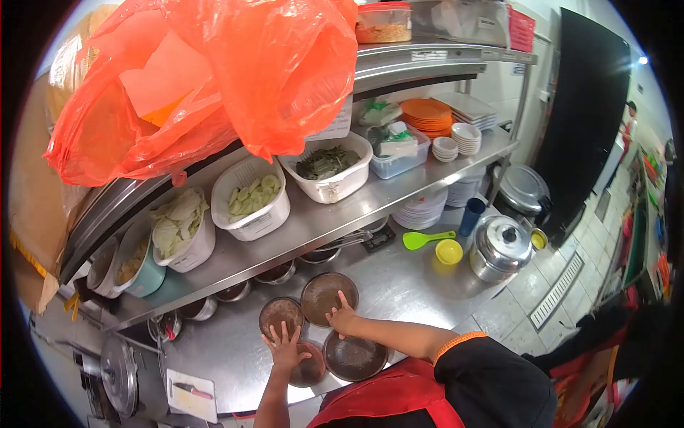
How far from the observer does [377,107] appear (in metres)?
0.546

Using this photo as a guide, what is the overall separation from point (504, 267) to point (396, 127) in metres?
0.543

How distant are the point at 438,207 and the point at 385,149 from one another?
1.262 feet

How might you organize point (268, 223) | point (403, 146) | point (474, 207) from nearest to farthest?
point (268, 223) → point (403, 146) → point (474, 207)

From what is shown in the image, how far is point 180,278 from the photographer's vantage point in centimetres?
44.9

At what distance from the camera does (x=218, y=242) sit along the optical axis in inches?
19.87

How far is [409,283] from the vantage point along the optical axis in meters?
0.731

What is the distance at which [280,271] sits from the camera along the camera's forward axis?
770 mm

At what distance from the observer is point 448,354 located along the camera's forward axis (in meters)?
0.293

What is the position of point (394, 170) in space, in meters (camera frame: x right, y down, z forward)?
(0.126, -0.109, 0.541)

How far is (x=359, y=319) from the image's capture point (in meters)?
0.512

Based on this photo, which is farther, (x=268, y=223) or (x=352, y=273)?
(x=352, y=273)

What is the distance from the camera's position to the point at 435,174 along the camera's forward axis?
59.4 centimetres

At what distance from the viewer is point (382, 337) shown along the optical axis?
17.58 inches

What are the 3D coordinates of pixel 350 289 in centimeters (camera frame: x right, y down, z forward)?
(2.1, 26.2, 72.6)

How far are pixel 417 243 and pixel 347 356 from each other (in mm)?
484

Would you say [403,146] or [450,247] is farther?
[450,247]

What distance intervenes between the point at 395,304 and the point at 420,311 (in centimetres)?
9.4

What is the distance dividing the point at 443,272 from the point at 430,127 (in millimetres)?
504

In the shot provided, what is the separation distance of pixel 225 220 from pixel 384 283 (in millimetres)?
560

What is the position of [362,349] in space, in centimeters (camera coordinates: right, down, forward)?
(5.4, 42.6, 59.5)

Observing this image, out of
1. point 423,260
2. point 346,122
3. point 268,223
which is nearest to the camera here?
point 346,122

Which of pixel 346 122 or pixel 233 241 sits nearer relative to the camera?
pixel 346 122
